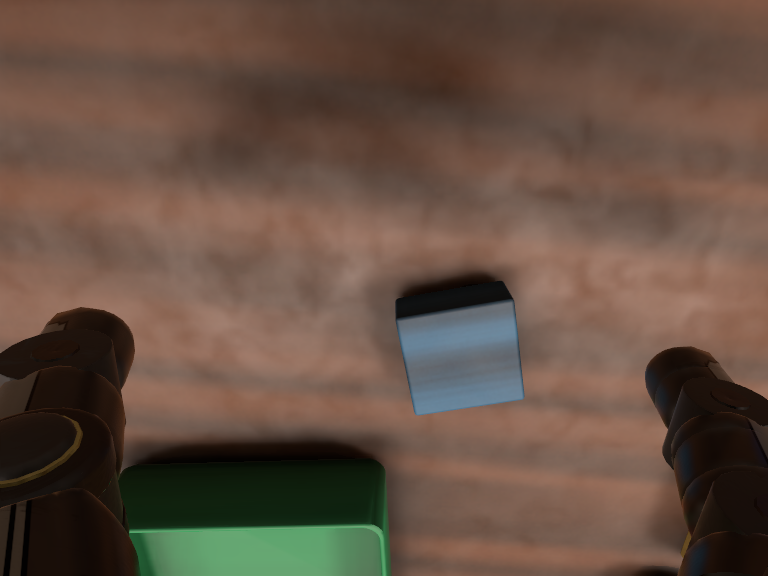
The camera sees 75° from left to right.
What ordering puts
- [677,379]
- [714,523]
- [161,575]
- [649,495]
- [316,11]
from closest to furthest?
[714,523] < [677,379] < [316,11] < [649,495] < [161,575]

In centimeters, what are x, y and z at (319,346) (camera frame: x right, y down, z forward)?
(-3.7, 3.4, 28.9)

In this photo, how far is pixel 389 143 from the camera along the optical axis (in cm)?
24.7

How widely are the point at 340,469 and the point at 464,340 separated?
0.119 meters

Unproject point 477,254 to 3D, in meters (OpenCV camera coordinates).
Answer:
(0.050, -0.018, 0.267)

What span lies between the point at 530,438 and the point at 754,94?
21.6 cm

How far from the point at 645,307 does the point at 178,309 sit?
10.25 inches

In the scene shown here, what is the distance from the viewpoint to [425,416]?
0.306 m

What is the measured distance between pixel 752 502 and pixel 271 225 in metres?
0.224

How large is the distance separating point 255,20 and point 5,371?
18.2 centimetres

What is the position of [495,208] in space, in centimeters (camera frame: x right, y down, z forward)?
(5.7, -4.1, 25.8)

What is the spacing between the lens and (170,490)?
29.6 centimetres

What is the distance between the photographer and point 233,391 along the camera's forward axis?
0.988 feet

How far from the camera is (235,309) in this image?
28.1 cm

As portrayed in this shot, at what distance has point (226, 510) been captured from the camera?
27.9 cm

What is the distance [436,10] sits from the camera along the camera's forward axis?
22.5 centimetres

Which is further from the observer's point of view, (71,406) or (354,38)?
(354,38)

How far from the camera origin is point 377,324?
28.3cm

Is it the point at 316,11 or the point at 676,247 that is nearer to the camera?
the point at 316,11

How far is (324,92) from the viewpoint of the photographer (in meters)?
0.239

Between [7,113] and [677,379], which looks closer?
[677,379]

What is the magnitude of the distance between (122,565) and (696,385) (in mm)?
137

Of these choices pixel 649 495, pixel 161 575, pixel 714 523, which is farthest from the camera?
pixel 161 575
